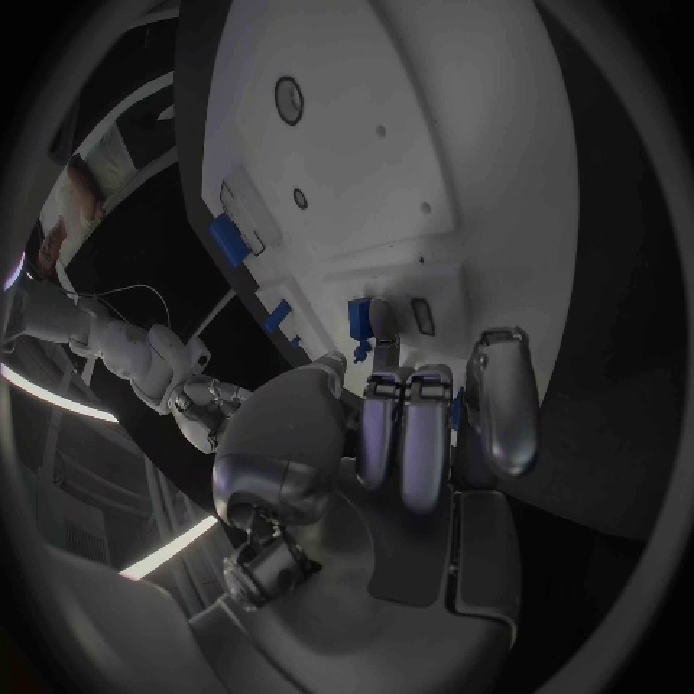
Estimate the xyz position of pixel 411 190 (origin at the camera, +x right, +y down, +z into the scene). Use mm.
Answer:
(25, -52, 69)

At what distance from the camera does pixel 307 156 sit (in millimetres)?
87

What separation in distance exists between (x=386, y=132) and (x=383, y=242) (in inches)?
1.79

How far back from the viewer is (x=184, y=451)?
888 mm

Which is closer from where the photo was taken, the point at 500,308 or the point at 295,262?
the point at 500,308

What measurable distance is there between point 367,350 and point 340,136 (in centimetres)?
16.2

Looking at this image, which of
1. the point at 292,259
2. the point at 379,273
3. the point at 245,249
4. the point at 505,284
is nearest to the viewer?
the point at 505,284

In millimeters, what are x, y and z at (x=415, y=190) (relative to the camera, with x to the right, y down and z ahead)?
(27, -51, 68)

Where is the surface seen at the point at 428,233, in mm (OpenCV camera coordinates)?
(35, -40, 77)

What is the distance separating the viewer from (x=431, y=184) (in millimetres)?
62

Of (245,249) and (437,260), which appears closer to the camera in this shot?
(437,260)

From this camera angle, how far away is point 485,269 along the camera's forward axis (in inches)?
3.01

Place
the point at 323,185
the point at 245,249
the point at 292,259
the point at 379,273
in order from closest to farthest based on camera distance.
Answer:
the point at 323,185 < the point at 379,273 < the point at 292,259 < the point at 245,249

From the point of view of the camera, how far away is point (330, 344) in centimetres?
27.1

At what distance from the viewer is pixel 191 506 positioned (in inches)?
58.57

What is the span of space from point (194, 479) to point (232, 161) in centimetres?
141.2

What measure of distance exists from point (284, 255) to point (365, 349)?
11.9 centimetres

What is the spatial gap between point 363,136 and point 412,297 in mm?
72

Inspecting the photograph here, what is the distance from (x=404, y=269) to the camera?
0.105 m

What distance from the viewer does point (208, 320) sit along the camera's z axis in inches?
46.41

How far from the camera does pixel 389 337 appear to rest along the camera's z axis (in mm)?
125

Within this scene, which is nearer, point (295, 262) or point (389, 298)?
point (389, 298)

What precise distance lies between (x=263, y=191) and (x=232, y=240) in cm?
10.7
